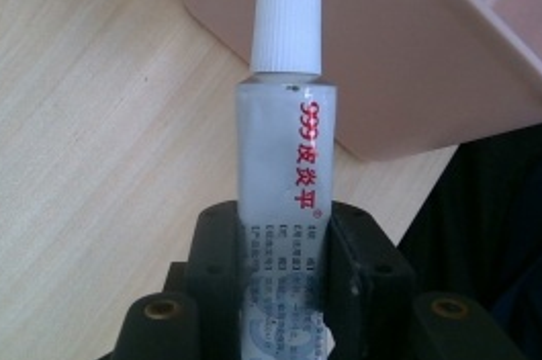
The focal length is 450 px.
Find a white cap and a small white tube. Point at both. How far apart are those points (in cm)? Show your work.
White cap: pixel (285, 46), depth ≈ 9.3 cm
Small white tube: pixel (285, 101), depth ≈ 9.2 cm
Difference in the image plane ≈ 1.2 cm
Depth difference = 9.3 − 9.2 = 0.1 cm
Straight-line distance = √(difference in the image plane² + depth difference²) = √(1.2² + 0.1²) = 1.2 cm
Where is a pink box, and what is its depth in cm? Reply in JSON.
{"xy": [475, 52], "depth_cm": 12.7}
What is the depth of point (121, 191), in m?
0.213
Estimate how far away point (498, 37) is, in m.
0.116
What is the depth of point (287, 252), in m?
0.097
